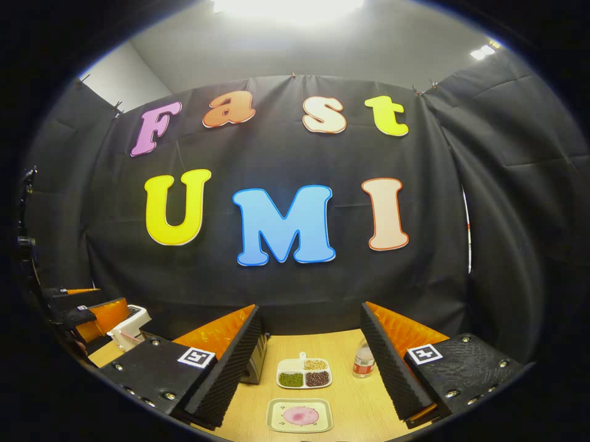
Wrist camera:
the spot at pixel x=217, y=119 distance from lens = 62.7cm
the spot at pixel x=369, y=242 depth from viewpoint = 60.2cm
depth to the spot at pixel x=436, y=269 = 57.3cm
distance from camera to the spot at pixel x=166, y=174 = 62.1cm
